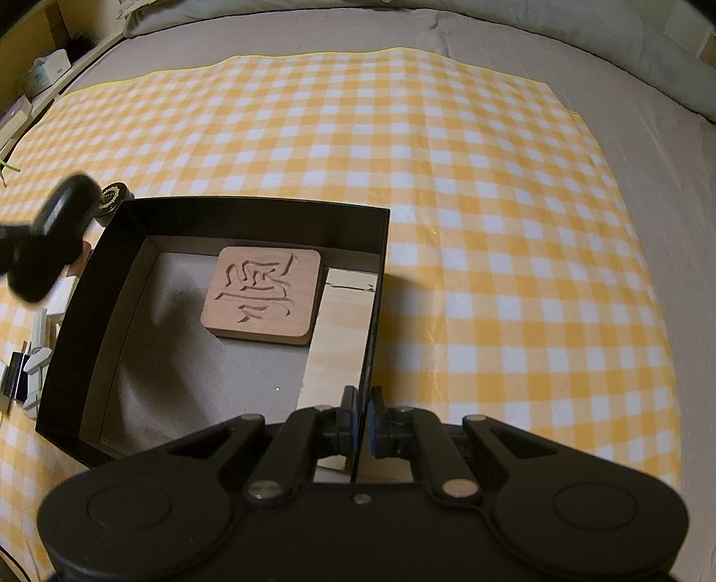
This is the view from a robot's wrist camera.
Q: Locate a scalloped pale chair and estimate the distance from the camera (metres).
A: The camera can't see the scalloped pale chair from here.
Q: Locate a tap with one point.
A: I don't see the tap anywhere in the frame.
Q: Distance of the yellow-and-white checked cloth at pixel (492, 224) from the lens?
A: about 0.264 m
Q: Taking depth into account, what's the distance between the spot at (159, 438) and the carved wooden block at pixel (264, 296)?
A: about 0.126 m
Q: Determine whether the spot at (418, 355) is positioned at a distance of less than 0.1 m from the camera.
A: no
